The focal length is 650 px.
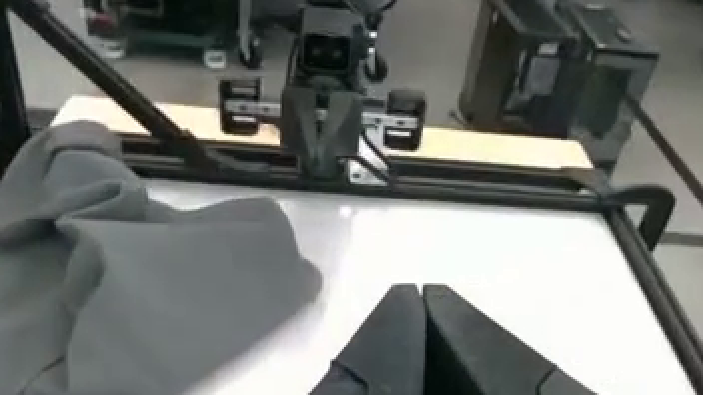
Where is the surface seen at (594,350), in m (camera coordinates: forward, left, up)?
(0.631, -0.239, -0.150)

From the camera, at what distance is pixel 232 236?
0.600 metres

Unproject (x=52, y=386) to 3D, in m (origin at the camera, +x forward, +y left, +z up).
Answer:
(0.486, 0.224, -0.142)

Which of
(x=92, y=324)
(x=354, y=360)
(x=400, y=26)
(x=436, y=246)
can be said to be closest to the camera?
(x=354, y=360)

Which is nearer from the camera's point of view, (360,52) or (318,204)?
(360,52)

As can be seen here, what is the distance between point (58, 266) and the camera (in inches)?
23.75

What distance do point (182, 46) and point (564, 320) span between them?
2677mm

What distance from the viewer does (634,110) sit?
243.2cm

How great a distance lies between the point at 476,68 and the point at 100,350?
239.7 centimetres

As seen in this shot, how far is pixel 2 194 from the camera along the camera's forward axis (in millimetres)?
660

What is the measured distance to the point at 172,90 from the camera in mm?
2720

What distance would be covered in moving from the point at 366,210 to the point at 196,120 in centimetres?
28.2

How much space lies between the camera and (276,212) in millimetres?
648

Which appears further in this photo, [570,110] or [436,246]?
[570,110]

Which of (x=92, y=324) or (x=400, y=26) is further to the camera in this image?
(x=400, y=26)

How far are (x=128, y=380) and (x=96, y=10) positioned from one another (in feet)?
8.987

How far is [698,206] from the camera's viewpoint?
2.443 m

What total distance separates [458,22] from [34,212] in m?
3.472

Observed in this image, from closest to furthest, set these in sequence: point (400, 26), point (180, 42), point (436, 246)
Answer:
point (436, 246) < point (180, 42) < point (400, 26)

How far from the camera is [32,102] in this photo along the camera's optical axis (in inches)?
98.12

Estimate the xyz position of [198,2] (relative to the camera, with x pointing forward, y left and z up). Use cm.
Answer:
(302.3, 71.1, 90.8)

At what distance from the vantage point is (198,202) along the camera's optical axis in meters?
0.753

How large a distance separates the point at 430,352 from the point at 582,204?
30.90 inches
